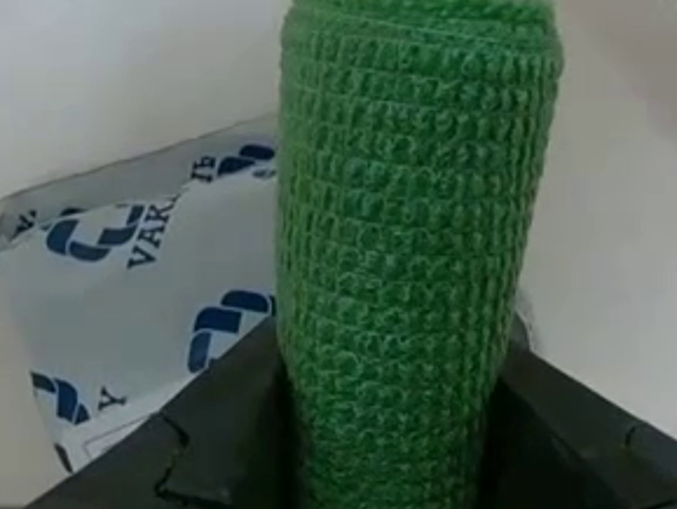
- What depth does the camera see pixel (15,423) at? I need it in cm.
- Estimated at 18.5 centimeters.
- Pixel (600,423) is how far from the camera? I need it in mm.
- About 75 millimeters from the camera.
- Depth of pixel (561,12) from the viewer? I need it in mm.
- 210 millimeters, roughly.
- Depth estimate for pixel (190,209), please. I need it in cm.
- It's about 15.9 centimeters away.
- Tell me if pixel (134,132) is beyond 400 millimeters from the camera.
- No
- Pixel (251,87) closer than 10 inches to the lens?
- Yes
